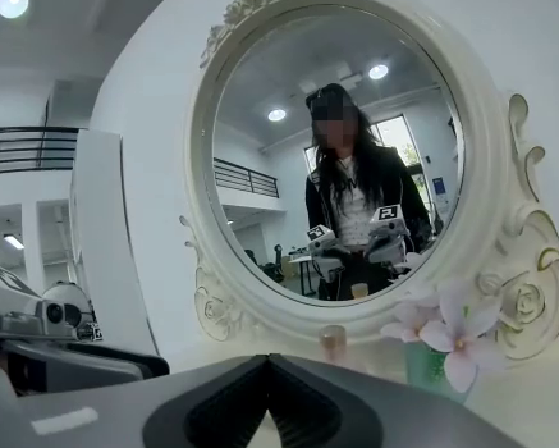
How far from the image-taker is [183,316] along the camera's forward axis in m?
0.524

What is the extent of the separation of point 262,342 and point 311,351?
0.337 feet

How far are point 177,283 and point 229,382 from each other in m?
0.565

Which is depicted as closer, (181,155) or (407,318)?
(407,318)

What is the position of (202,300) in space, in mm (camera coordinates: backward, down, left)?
(-396, 171, 176)

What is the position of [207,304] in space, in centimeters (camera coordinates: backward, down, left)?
(-37.2, 16.9, 15.4)

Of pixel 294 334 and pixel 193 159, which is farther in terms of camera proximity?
pixel 193 159

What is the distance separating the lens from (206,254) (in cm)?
37.2

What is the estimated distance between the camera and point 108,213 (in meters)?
0.772

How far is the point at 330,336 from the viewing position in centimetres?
17.6

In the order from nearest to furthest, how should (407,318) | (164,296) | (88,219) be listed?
(407,318), (164,296), (88,219)

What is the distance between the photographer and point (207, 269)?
381mm

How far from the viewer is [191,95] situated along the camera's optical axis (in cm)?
39.2

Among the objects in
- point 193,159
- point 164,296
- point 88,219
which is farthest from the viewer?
point 88,219

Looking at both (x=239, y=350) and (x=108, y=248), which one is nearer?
(x=239, y=350)

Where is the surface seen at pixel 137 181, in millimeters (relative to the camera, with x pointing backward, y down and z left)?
(-708, -203, 593)

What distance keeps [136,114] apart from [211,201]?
0.760 metres

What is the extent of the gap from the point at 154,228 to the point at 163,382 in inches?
26.79

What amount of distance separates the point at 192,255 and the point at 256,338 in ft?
0.834

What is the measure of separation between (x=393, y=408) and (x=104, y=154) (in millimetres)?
1319

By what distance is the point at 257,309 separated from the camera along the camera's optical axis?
305 millimetres

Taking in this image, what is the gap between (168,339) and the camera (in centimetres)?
65.4

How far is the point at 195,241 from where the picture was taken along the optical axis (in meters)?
0.399
